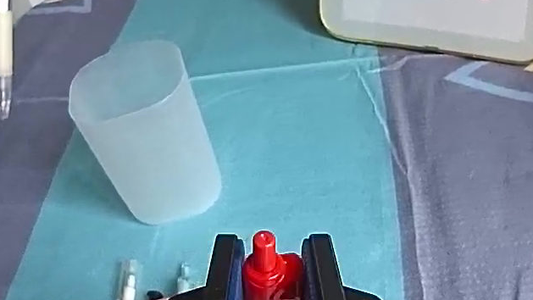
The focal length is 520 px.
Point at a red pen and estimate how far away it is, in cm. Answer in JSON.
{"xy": [273, 275], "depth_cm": 11.6}
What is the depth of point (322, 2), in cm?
43.4
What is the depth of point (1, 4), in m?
0.21
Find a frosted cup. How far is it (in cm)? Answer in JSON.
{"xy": [174, 157], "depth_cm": 29.6}
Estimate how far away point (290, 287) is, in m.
0.12
